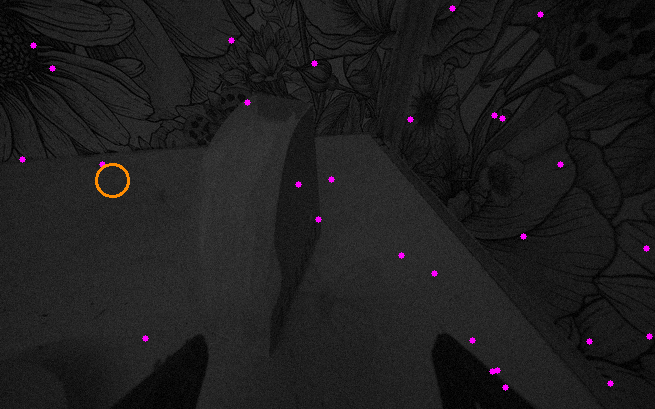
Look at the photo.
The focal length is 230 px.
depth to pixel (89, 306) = 7.6 inches
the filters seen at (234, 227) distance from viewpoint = 5.7 inches
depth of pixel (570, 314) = 9.3 inches
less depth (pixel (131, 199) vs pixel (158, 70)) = pixel (131, 199)
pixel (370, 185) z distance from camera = 12.8 inches
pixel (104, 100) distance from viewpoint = 13.4 inches
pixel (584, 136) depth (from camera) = 8.2 inches
